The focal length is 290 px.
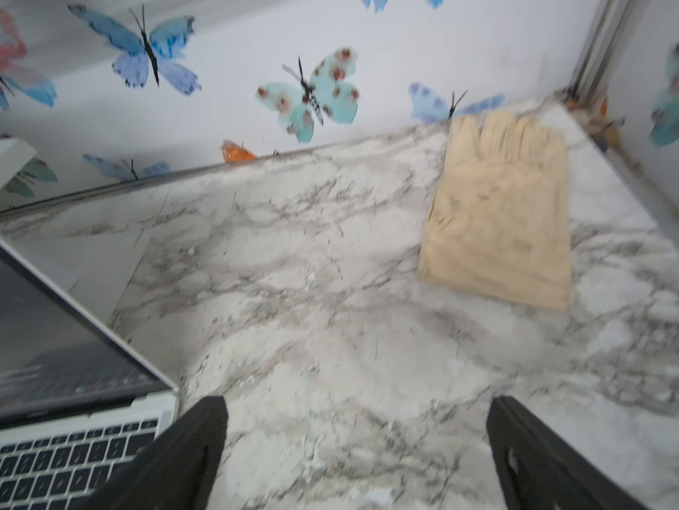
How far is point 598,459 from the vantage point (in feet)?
0.62

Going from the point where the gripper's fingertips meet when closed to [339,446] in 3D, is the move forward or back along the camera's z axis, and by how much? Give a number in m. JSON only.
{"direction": "forward", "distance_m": 0.135}

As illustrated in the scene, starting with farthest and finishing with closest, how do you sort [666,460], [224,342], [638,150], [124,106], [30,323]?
[124,106] → [638,150] → [224,342] → [30,323] → [666,460]

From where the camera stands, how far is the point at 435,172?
0.36 m

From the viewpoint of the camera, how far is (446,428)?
0.716 feet

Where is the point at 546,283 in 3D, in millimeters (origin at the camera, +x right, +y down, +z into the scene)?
(184, 23, 245)

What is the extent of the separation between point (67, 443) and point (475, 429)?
368mm

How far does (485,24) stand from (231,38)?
0.31 metres

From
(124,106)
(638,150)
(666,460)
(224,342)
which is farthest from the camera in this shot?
(124,106)

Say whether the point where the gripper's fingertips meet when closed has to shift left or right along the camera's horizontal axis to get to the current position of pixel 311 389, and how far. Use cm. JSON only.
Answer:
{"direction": "left", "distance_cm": 3.3}

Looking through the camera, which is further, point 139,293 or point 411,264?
point 139,293

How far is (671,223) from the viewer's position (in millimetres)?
272

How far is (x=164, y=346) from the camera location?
31.5cm

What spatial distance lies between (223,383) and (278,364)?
56 mm

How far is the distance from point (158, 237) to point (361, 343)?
0.33 meters

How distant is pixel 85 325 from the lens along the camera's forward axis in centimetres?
21.9

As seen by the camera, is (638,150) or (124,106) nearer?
(638,150)

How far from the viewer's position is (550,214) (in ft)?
0.91

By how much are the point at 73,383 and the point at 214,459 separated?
0.890ft

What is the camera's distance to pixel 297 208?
38.0 centimetres

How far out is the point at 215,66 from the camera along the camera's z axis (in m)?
0.38

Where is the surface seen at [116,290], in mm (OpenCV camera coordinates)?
(-281, 42, 372)

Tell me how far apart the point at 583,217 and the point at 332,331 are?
0.888ft

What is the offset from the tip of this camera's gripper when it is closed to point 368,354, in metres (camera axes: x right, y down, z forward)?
(0.019, 0.034, 0.166)

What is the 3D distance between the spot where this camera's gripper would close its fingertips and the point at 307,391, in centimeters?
17.9

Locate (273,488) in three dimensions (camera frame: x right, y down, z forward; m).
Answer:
(-0.052, 0.171, 0.227)

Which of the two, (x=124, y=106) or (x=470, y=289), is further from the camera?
(x=124, y=106)
